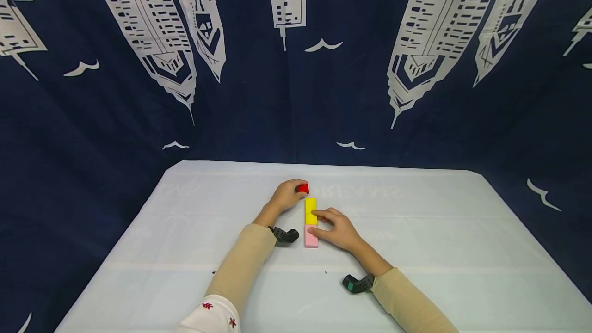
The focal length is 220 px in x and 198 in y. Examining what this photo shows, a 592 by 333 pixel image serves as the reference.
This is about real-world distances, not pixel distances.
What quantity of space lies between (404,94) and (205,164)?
2.047 ft

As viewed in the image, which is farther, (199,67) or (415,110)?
(415,110)

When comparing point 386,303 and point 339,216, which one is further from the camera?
point 339,216

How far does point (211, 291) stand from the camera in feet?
1.162

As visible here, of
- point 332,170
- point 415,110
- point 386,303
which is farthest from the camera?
point 332,170

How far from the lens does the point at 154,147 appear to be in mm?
646

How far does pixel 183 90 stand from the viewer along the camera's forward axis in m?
0.569

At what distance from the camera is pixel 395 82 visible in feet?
1.665

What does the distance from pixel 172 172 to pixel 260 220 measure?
403 millimetres

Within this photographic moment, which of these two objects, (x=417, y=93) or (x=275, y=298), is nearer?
(x=275, y=298)

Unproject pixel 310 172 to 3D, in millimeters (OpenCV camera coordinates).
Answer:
(64, 19, 698)

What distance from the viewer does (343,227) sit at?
0.493 meters

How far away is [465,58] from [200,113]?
2.028 ft

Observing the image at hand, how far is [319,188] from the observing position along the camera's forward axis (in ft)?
2.162

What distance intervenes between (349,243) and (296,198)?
17.7 cm

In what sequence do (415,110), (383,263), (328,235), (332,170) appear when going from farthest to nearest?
(332,170) → (415,110) → (328,235) → (383,263)

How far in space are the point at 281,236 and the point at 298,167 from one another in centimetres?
29.0

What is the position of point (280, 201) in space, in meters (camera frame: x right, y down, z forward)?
(-0.023, 0.093, 0.534)

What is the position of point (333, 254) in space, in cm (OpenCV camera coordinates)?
(9.8, 21.9, 49.9)

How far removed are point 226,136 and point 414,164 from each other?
0.603 metres

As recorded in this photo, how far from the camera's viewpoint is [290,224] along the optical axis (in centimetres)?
55.2

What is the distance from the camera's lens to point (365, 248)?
1.532 ft

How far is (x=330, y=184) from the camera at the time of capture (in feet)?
2.195
